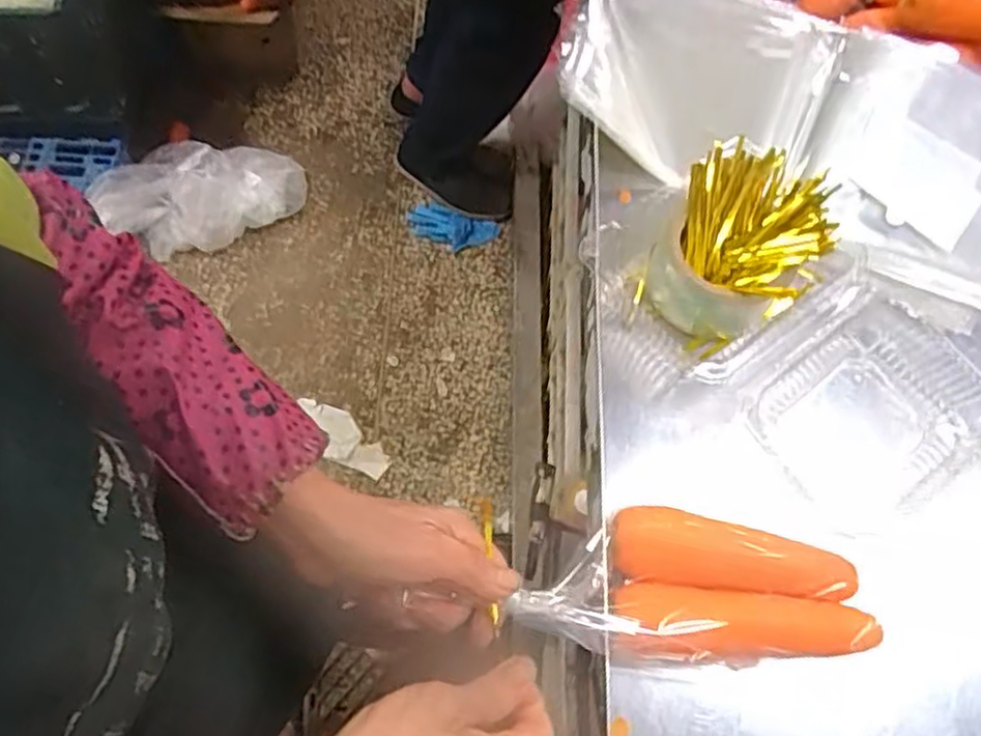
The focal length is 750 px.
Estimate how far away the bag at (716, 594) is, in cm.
48.1
